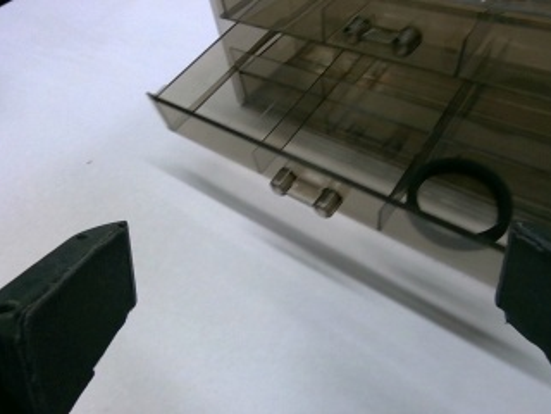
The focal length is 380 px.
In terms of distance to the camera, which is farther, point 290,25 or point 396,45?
point 290,25

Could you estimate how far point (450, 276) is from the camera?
18.9cm

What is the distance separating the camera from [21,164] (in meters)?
0.298

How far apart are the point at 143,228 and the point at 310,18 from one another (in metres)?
0.159

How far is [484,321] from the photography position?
0.568 ft

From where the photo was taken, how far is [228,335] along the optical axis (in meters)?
0.189

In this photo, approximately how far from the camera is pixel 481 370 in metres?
0.162

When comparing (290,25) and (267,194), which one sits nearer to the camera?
(290,25)

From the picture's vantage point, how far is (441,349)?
0.555 ft

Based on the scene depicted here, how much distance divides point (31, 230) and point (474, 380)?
0.900 feet

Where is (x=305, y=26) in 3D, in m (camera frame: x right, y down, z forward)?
(0.016, -0.097, 0.201)

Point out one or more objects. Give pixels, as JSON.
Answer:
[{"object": "black ring", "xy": [460, 200]}]

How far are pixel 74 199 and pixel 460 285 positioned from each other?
251mm

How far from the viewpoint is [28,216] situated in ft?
0.861

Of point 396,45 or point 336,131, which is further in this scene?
point 336,131

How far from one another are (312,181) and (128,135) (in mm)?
189

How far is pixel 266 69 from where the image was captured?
9.94 inches

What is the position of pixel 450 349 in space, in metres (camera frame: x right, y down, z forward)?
(0.080, 0.065, 0.169)
